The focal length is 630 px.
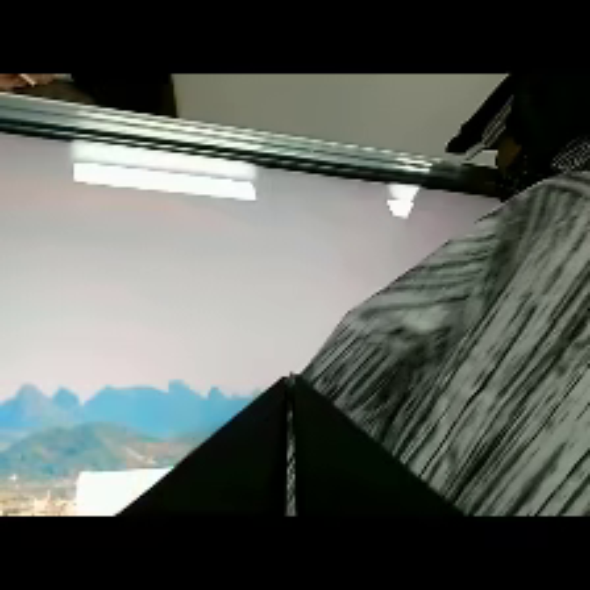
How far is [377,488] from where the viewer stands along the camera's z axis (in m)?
0.109

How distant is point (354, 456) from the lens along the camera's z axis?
12.2cm

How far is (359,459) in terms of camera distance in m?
0.120

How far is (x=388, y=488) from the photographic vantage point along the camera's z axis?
10.9cm

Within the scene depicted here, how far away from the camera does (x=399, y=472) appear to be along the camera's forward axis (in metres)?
0.115
